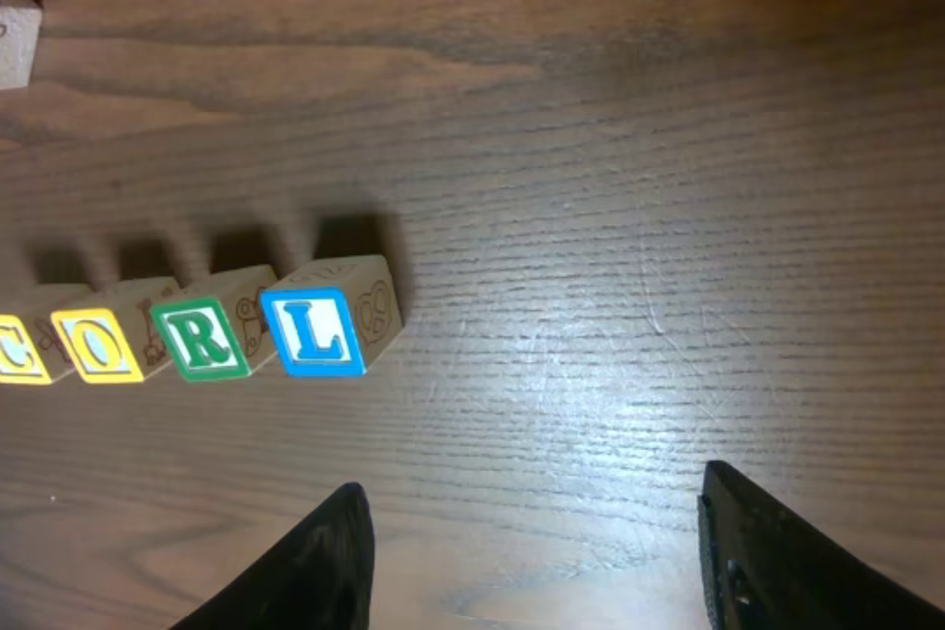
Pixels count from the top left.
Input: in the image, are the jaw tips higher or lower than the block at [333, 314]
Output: lower
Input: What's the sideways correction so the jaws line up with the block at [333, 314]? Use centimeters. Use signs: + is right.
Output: -5.7
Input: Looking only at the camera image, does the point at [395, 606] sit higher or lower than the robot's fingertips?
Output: lower
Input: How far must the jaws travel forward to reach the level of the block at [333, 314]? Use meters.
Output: 0.084
